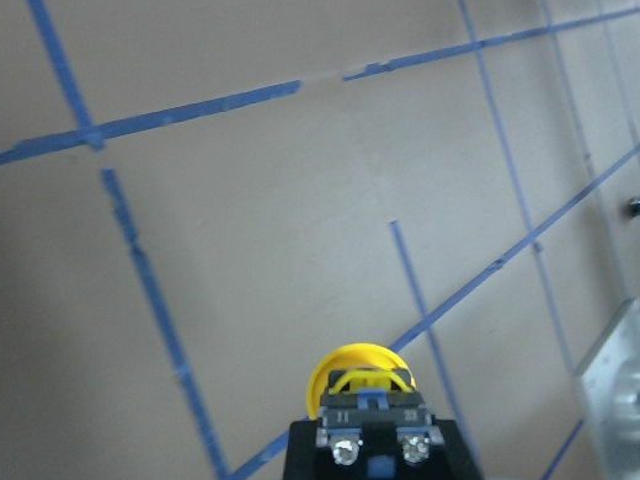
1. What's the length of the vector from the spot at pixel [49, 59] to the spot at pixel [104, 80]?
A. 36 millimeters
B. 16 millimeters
A
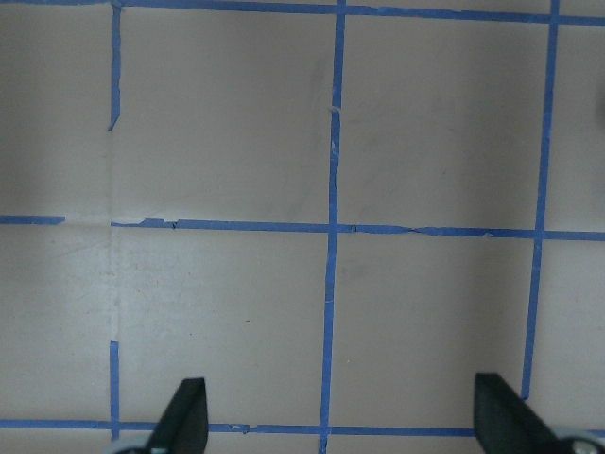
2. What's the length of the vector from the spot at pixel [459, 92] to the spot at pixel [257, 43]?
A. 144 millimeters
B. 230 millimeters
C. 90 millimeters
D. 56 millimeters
B
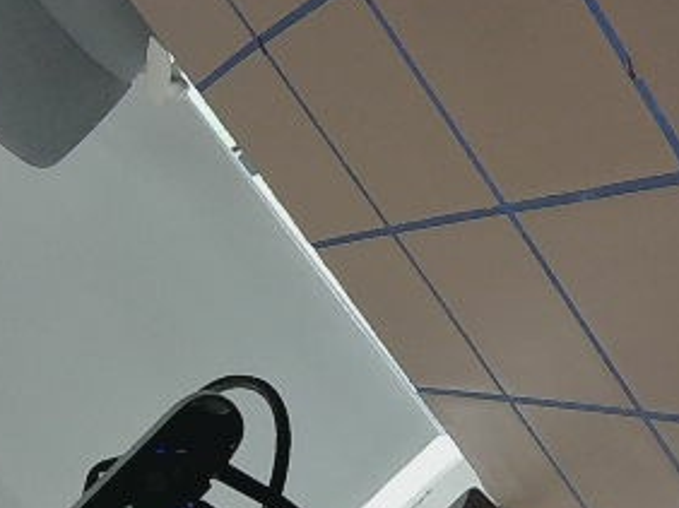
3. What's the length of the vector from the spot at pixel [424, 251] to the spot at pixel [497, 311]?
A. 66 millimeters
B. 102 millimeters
B
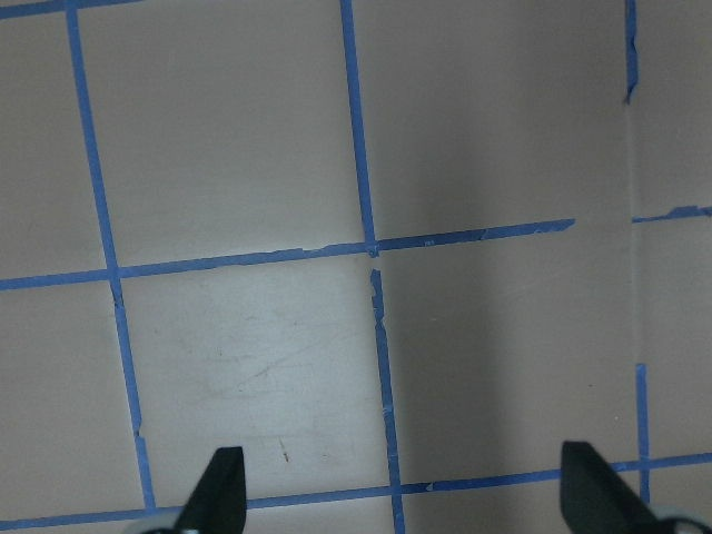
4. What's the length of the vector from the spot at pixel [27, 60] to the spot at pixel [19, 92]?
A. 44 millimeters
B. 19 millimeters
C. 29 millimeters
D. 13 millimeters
C
